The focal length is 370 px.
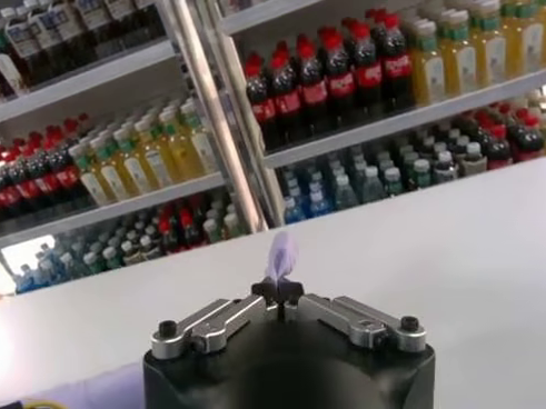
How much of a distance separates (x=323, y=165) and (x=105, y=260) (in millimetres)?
793

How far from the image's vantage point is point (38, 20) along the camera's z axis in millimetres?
933

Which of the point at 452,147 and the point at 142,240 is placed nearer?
the point at 452,147

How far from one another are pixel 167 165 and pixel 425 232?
0.816 m

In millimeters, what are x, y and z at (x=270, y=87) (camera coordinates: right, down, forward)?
(-7, -308, 973)

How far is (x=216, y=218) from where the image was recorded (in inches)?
45.35

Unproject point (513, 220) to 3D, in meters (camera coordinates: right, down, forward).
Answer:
(0.242, 0.016, 0.373)

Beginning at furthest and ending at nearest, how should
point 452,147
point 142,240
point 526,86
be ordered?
point 142,240 → point 452,147 → point 526,86

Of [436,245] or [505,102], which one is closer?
[436,245]

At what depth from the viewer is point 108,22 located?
0.944 meters

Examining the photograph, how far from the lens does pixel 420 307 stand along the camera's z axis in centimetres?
31.5

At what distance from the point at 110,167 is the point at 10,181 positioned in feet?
1.095

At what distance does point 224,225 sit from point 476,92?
77.1 centimetres

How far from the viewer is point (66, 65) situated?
0.993 meters

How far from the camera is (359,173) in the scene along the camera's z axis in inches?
41.66

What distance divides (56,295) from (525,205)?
24.43 inches

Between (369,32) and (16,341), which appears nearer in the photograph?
(16,341)

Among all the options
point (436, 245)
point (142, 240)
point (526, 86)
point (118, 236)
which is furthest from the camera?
point (118, 236)

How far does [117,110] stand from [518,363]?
1.381 m

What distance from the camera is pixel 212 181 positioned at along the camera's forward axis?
1.040 meters

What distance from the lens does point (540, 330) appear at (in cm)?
26.5

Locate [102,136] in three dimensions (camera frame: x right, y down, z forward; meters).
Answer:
(-0.496, -0.198, 1.063)

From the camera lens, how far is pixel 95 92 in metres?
1.306
